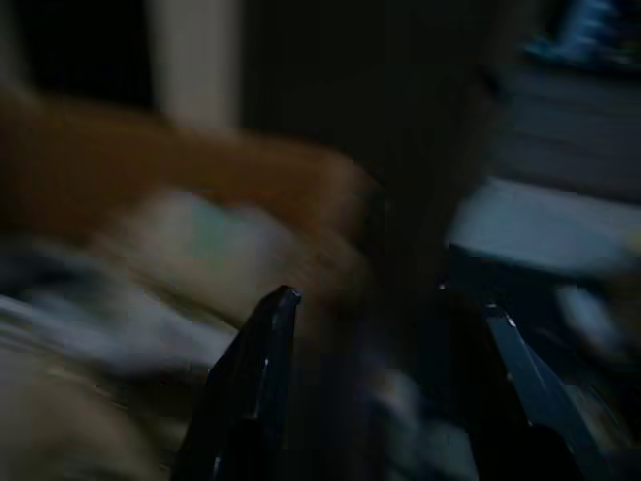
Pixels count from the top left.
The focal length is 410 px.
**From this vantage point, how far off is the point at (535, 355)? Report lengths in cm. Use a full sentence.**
The point at (535, 355) sits 8.0 cm from the camera.

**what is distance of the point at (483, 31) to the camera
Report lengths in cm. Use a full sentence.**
The range from the camera to the point at (483, 31) is 88.9 cm.

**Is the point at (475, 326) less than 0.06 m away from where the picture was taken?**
No

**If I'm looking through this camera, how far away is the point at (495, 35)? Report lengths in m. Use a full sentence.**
Seen from the camera, the point at (495, 35) lies at a depth of 0.909 m.

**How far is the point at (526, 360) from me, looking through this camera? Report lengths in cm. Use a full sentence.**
The point at (526, 360) sits 7.7 cm from the camera.

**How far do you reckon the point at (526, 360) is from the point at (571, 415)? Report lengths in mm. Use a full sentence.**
The distance of the point at (526, 360) from the point at (571, 415) is about 11 mm.

